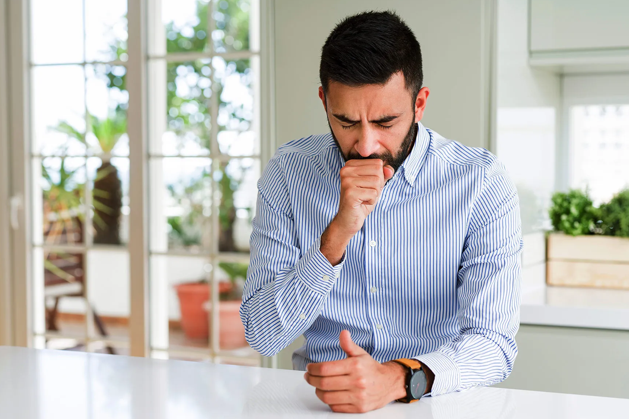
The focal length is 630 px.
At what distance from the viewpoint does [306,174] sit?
62.6 inches

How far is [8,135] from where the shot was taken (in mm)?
3045

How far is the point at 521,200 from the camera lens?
7.55 ft

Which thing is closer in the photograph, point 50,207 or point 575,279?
point 575,279

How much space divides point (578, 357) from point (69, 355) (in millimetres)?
1560

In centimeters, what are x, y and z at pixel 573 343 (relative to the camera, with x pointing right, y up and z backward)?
(85, -44, -206)

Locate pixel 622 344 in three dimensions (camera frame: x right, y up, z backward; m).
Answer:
(0.99, -0.43, -2.02)

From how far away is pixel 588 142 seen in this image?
2723 mm

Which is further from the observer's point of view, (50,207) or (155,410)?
(50,207)

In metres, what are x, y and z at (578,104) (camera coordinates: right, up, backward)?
(1.15, 0.45, -2.73)

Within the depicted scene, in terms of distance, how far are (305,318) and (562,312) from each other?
104cm

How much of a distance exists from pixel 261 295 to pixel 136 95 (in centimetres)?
168

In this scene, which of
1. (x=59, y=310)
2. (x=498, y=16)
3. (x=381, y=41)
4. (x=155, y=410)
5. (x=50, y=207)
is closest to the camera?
(x=155, y=410)

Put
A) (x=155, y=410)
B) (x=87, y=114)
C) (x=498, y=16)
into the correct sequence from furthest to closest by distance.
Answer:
(x=87, y=114)
(x=498, y=16)
(x=155, y=410)

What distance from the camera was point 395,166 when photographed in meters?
1.42

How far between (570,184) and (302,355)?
5.55 feet

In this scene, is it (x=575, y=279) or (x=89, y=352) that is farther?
(x=575, y=279)

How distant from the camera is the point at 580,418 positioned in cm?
99

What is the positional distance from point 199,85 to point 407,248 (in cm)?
392

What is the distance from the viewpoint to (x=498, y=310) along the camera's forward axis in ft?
4.50

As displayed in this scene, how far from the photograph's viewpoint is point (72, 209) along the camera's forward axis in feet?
17.7

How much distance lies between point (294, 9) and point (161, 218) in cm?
118

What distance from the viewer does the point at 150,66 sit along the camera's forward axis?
2834 mm
